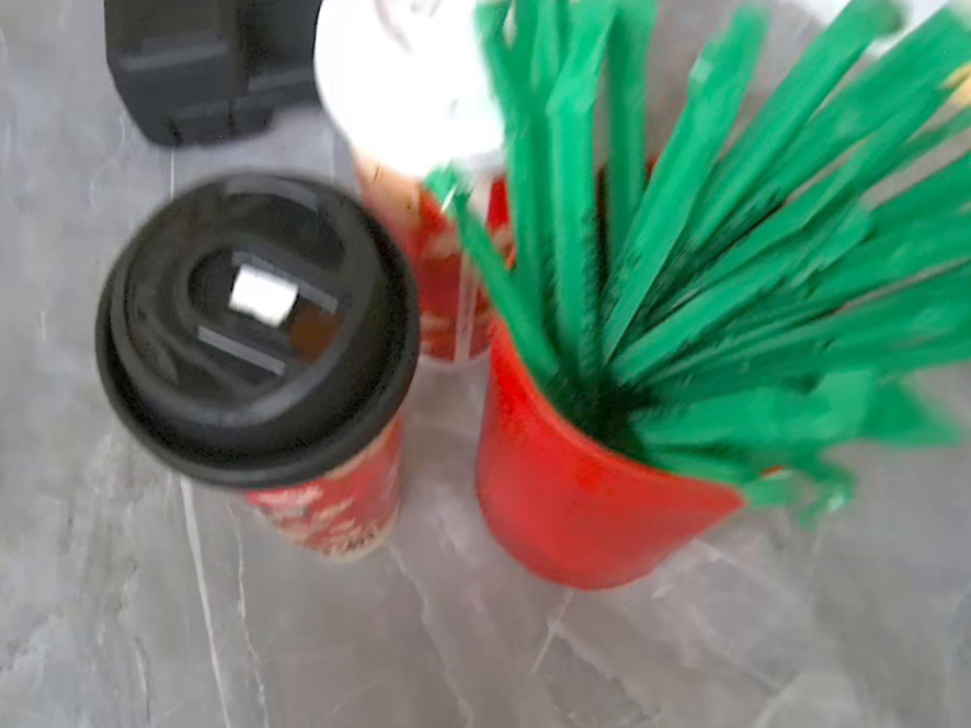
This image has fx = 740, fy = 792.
- Check whether the width of the black-lidded cup at pixel [259, 329] is under 10 cm.
= yes
- Which is nearest the camera out of the red straw pot at pixel [594, 516] and the black-lidded cup at pixel [259, 329]?
= black-lidded cup
- how far between the black-lidded cup at pixel [259, 329] and the red straw pot at pixel [594, 516]
Use centimeters. Leave out the unit.
= 12.5
